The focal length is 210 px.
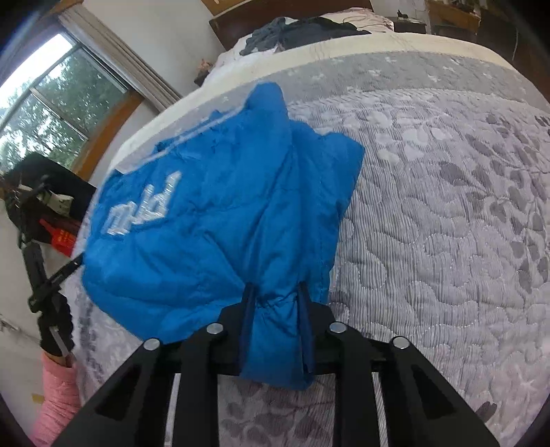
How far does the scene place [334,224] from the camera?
12.8cm

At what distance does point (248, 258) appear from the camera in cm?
12.4

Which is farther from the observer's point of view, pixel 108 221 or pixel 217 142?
pixel 108 221

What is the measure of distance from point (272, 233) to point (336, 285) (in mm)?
62

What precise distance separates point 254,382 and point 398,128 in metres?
0.266

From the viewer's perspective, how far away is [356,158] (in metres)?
0.143

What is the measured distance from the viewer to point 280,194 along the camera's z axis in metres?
0.128

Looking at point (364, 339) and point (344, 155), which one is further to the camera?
point (344, 155)

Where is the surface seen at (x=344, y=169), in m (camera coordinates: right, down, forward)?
(0.048, -0.046, 0.137)

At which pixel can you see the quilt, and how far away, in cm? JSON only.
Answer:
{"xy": [447, 224], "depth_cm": 11.9}

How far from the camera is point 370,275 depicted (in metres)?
0.135

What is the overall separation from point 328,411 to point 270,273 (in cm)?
11.0

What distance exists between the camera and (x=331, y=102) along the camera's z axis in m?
0.219

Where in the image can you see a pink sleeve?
[55, 395]

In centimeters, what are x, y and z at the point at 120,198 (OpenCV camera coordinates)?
(-25.2, -5.9, 27.3)

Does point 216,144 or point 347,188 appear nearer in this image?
point 347,188

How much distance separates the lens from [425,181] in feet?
0.451

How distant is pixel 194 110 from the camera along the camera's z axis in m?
0.409

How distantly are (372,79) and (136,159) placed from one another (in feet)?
1.944
